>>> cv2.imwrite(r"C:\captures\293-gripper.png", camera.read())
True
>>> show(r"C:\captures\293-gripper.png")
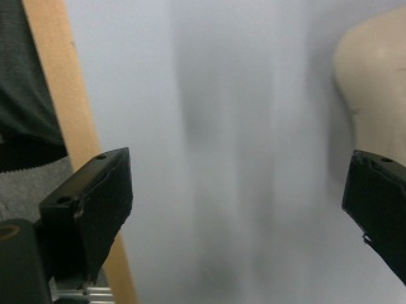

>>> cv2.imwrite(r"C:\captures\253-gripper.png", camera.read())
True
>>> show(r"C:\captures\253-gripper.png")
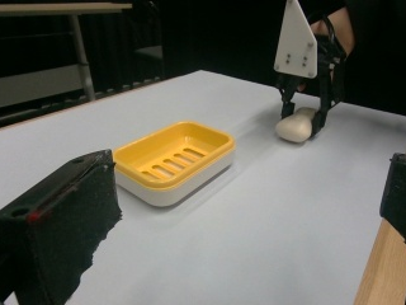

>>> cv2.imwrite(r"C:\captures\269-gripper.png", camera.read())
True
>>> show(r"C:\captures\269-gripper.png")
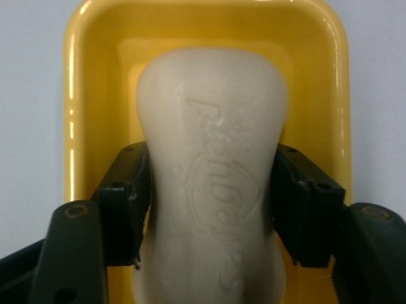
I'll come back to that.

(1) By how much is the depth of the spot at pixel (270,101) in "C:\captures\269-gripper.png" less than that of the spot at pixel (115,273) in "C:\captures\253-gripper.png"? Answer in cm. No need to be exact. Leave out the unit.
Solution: 14
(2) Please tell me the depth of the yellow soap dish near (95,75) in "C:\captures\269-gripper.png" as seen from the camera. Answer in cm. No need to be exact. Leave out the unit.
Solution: 9
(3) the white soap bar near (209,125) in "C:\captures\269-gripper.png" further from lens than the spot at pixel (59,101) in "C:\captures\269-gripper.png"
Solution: No.
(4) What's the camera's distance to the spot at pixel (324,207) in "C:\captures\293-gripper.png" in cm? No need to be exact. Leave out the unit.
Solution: 16
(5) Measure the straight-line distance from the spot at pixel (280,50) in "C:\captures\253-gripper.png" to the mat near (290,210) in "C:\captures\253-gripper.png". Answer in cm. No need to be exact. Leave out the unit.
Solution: 19
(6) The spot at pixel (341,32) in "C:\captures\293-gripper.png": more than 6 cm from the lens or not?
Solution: Yes.
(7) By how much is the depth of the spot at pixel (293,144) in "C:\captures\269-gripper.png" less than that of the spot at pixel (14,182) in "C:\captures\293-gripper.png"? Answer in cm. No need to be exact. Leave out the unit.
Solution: 71
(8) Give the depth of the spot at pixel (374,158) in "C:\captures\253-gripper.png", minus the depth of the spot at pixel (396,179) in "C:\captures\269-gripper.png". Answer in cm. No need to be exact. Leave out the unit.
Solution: 22
